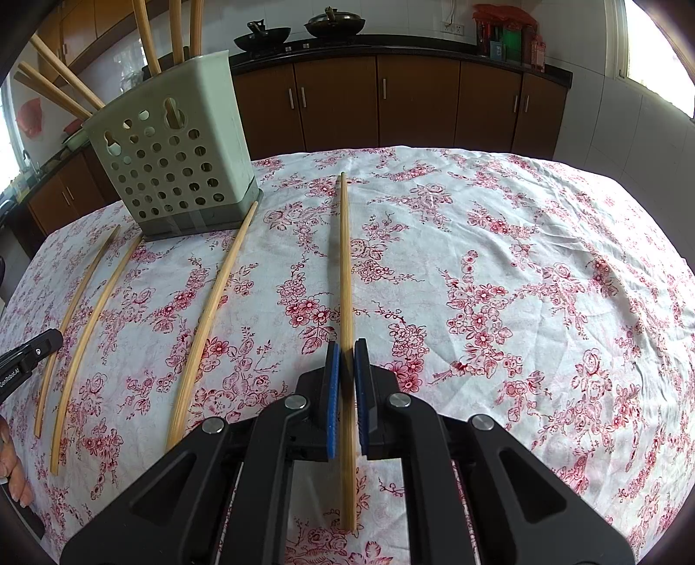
(1) Checking: how far is the point at (210, 388) from my camera right now? Give it in cm.
Solution: about 12.1cm
(2) Tell me the distance from the viewpoint to the point at (193, 361). Give it in cm.
Solution: about 12.6cm
(3) Can you measure the point at (435, 151) to the point at (210, 388)? Give it in cm.
Solution: about 33.1cm
(4) Next: depth of the point at (363, 107) minus depth of the point at (247, 429). Give it in cm.
Solution: about 102.0cm
(5) Could you tell me how far apart the point at (433, 108) and the point at (363, 107) really are? Give it in cm.
Solution: about 35.0cm
(6) What's the depth to the point at (462, 333)? Give it in cm.
Solution: about 13.4cm
(7) In this image, which is closer: the point at (435, 151) or the point at (433, 108)?
Solution: the point at (435, 151)
